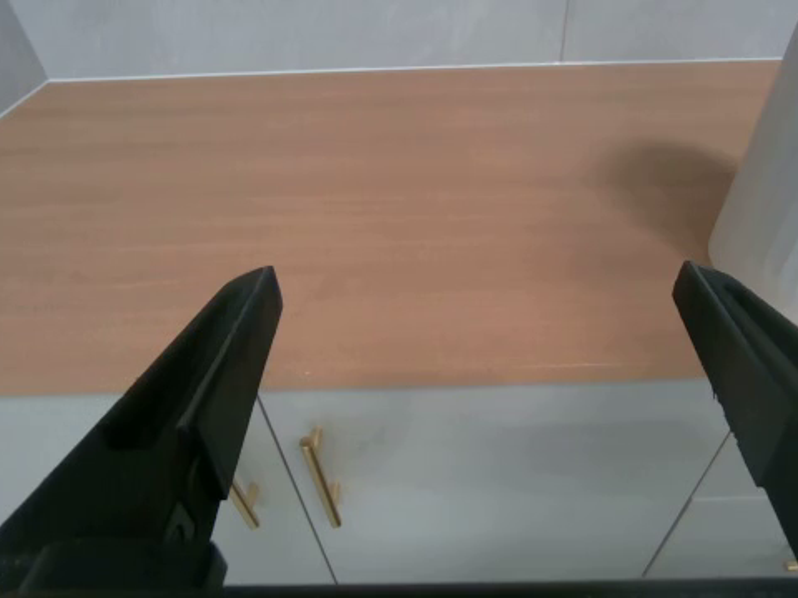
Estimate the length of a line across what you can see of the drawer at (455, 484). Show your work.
Physical span ≈ 40.0 cm
Endpoints: (299, 489), (697, 478)
Span in the image = sqrt((697 - 299)^2 + (489 - 478)^2) = 398 px
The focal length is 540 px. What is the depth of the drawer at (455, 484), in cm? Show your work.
Depth = focal length * physical span / span in the image = 540 * 40.0 / 398 = 54.3 cm
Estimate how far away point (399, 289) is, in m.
0.451
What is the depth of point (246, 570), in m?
0.679
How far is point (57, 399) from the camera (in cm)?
39.0
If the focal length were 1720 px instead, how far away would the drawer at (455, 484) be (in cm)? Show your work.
Depth = focal length * physical span / span in the image = 1720 * 40.0 / 398 = 172.9 cm
